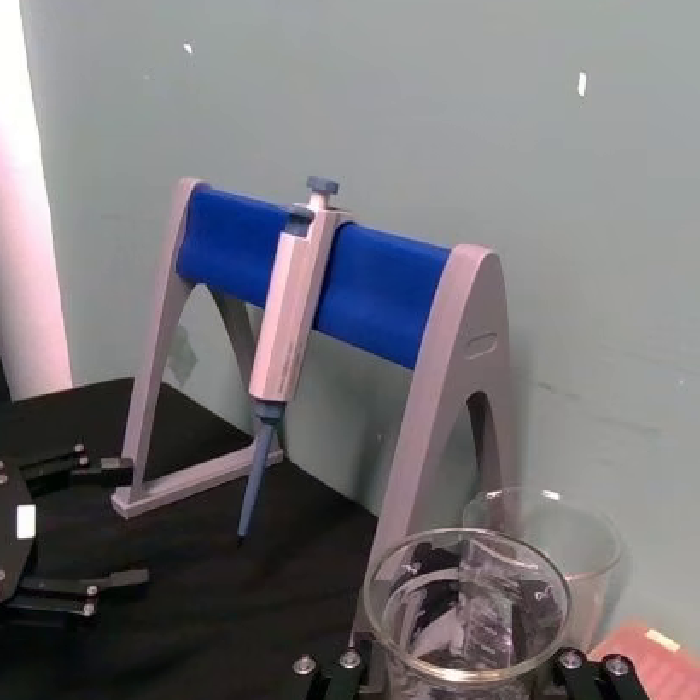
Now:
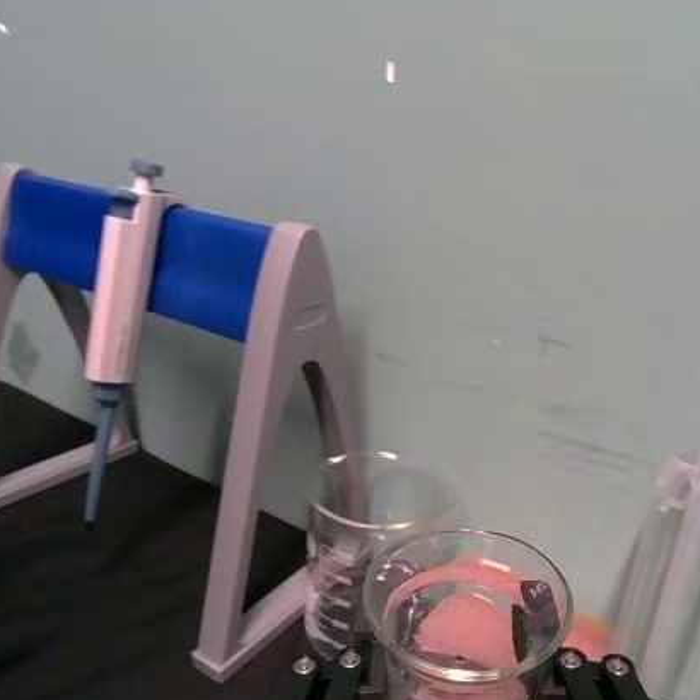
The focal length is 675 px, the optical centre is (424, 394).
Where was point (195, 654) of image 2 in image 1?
hidden
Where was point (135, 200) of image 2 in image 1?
[311, 218]
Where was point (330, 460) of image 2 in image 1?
[487, 494]
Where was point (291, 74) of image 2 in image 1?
[471, 88]
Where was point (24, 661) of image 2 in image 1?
[174, 670]
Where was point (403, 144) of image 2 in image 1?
[591, 161]
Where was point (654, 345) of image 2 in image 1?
out of view
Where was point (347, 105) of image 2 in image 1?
[530, 119]
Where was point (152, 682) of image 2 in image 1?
out of view
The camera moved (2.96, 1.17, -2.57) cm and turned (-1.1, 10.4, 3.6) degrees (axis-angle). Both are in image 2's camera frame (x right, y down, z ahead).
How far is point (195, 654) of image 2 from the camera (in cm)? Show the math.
Match in image 1: hidden, so can't triangulate
Estimated depth ≈ 42.0 cm
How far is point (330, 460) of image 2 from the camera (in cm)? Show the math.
Match in image 1: (487, 494)
Lens distortion: small
Corrected for the turn = (487, 494) rotated by (1.1, -10.4, -3.6) degrees = (370, 480)
Parallax in x = 370 - 330 = 40 px
Pixels from centre = 370 - 424 = -54 px
Depth = (focal length × move right - pixels from centre × move ahead) / parallax = (675 × 2.96 - (-54) × (-2.57)) / 40 = (1998 - 138.78) / 40 = 1859.22 / 40 = 46.5 cm
